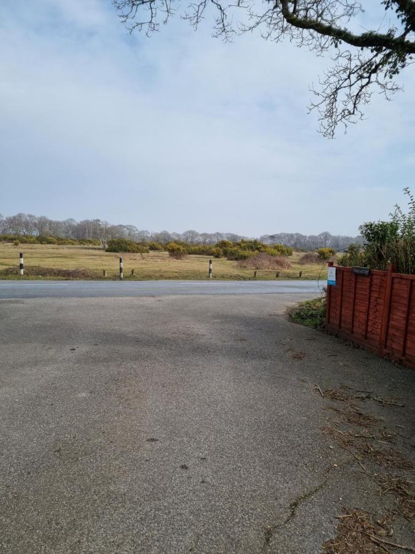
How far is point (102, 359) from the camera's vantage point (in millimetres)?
5039

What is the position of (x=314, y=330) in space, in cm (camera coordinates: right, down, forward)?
(240, 119, 749)

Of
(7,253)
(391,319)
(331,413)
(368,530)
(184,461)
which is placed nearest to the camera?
(368,530)

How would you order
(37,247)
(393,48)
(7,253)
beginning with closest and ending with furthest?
(393,48) → (7,253) → (37,247)

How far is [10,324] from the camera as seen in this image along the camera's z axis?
7172mm

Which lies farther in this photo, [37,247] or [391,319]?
[37,247]

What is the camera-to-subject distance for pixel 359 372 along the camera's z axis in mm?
4844

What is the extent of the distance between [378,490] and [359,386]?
2134 millimetres

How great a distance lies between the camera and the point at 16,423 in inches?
124

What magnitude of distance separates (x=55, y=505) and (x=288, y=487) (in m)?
1.55

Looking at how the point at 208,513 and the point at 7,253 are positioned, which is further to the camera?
the point at 7,253

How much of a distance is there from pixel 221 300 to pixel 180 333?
191 inches

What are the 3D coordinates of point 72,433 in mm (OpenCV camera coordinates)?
(-1211, 1395, 2990)

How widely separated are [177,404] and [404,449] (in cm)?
217

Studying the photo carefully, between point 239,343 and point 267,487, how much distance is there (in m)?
3.82

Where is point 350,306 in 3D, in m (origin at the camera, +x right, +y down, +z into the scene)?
(2.77, 0.57, 6.48)

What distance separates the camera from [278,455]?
2.74 meters

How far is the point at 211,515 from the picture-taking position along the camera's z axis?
6.83 ft

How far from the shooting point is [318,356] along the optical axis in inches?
219

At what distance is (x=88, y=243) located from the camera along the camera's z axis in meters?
73.6

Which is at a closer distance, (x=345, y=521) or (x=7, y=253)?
(x=345, y=521)

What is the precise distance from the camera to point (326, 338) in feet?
22.1

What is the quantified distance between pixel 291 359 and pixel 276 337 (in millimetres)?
1357
